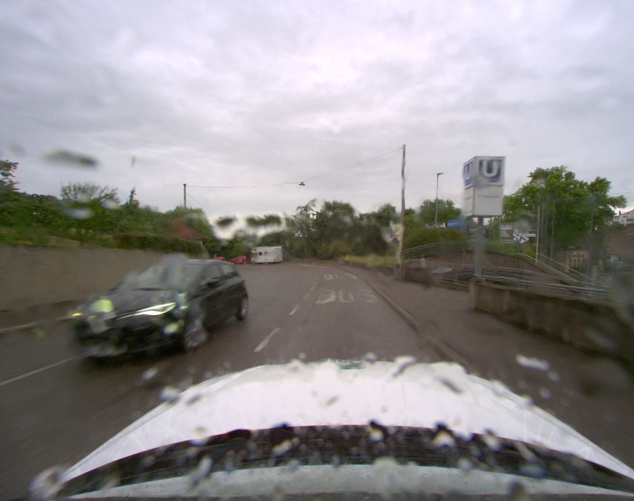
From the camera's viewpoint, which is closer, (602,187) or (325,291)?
(325,291)

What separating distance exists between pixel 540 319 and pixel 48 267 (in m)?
13.1

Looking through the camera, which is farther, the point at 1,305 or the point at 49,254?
the point at 49,254

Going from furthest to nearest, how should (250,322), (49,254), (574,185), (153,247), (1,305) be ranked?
(574,185)
(153,247)
(49,254)
(1,305)
(250,322)

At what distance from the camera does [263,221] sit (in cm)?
5362

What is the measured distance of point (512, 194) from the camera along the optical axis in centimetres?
5445

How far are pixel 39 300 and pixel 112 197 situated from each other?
556 centimetres

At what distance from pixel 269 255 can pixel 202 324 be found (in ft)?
142

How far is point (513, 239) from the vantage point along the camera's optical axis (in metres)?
24.6

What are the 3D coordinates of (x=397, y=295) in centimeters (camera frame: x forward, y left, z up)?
(1008, -297, -164)

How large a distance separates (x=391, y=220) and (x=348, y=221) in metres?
7.51

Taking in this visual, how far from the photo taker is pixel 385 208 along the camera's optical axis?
164 ft

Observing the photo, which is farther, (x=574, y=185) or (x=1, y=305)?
(x=574, y=185)

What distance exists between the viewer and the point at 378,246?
183 feet

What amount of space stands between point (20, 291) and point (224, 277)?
6853mm

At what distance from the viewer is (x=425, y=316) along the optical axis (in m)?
6.31

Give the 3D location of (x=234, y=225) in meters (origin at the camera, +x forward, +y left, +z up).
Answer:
(57.80, 16.34, 4.90)

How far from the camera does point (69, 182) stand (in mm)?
12195

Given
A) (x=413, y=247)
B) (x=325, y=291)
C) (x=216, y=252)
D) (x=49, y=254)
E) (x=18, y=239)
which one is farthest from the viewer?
(x=216, y=252)

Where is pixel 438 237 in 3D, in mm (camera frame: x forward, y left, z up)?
(19836, -8881, 924)

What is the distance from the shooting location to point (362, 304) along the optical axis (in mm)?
9016

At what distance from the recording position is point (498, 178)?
6.74m

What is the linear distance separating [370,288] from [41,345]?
11.0 m
